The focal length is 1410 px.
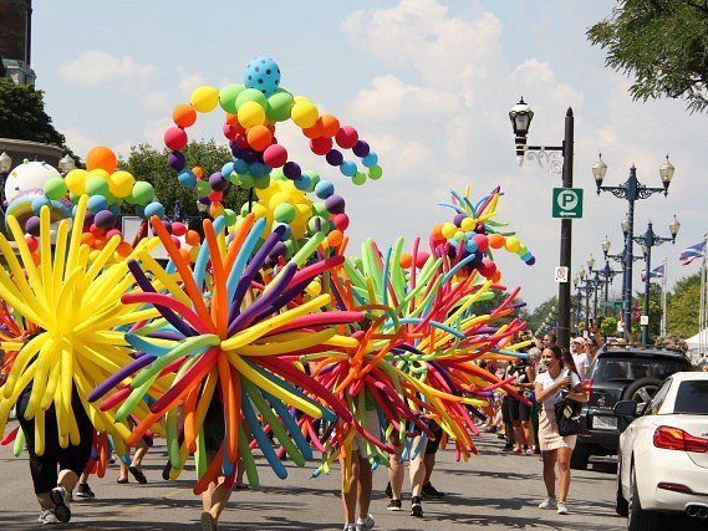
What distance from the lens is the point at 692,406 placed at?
38.4 feet

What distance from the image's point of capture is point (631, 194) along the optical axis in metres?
33.5

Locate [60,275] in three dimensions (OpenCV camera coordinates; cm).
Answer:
(-230, 8, 1107)

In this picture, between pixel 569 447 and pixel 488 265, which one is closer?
pixel 569 447

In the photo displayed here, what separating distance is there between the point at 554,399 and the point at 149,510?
14.1ft

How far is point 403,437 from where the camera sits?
13.1 m

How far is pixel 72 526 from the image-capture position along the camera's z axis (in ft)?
39.0

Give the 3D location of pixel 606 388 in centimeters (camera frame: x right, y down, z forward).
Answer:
(356, 173, 1983)

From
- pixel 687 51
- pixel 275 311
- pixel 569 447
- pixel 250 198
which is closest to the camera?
pixel 275 311

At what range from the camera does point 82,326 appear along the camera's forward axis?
10.9m

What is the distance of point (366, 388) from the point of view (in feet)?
40.3

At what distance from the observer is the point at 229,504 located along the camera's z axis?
14.5 metres

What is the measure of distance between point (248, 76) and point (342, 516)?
5110 millimetres

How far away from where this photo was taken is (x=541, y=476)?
19.3m

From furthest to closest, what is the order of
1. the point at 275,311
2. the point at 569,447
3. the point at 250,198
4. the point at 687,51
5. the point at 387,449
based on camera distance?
the point at 687,51 → the point at 250,198 → the point at 569,447 → the point at 387,449 → the point at 275,311

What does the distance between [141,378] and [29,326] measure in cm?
259

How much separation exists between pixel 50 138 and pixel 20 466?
195ft

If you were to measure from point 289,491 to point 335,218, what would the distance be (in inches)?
157

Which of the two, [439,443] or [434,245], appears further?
[434,245]

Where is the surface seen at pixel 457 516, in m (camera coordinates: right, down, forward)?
(1.02, 2.49, 13.95)

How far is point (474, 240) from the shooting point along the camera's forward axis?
69.8ft

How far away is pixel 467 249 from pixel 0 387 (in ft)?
34.1

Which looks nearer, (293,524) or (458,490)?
(293,524)
